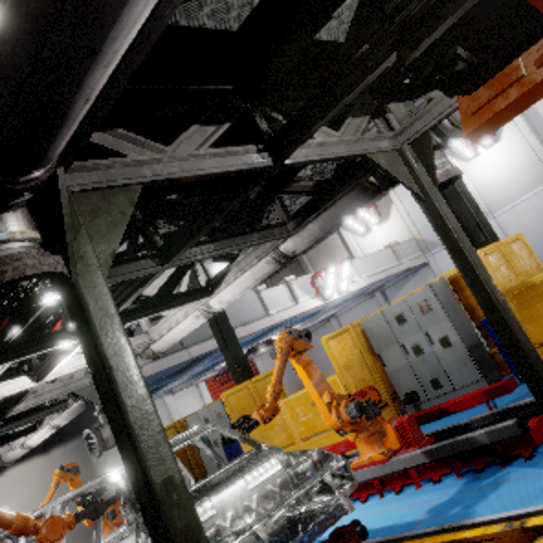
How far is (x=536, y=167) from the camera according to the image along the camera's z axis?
2601cm

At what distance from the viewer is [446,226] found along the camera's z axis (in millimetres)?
5904

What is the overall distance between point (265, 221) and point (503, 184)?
11726 mm

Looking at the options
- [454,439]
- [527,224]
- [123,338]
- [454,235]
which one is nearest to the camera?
[123,338]

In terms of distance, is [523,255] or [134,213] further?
[523,255]

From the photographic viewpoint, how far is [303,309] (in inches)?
956

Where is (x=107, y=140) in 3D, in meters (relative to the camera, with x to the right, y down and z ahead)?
(-1.11, -0.91, 3.90)

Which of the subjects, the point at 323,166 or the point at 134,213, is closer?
the point at 134,213

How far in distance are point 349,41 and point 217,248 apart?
330 cm

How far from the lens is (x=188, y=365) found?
76.5 ft

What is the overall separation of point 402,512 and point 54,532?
3720mm

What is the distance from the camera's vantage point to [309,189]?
7238 millimetres

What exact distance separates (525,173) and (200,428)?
23728 millimetres

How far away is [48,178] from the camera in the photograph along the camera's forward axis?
10.6 feet

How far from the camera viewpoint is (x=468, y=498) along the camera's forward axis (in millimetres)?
6488

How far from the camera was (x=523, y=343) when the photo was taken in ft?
18.7

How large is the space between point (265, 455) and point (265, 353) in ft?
102

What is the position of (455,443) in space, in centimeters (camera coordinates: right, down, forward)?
(215, 191, 723)

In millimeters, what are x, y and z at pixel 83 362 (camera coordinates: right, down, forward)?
(-2931, 1323, 9596)

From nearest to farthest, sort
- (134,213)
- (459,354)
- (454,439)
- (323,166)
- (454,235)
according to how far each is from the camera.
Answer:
1. (454,235)
2. (134,213)
3. (454,439)
4. (459,354)
5. (323,166)

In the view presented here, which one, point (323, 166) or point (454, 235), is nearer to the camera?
point (454, 235)

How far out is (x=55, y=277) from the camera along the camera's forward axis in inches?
125

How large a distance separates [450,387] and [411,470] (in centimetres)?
463
